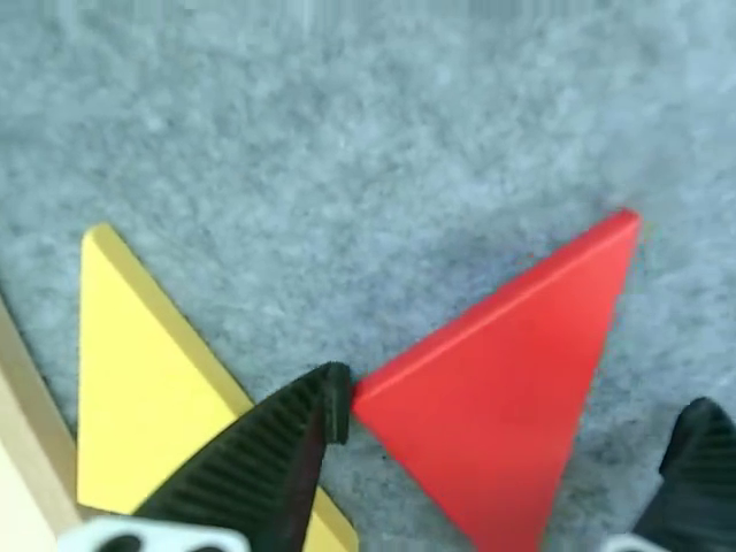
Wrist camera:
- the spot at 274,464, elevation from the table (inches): 1.2
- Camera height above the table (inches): 3.9
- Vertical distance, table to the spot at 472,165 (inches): 0.0
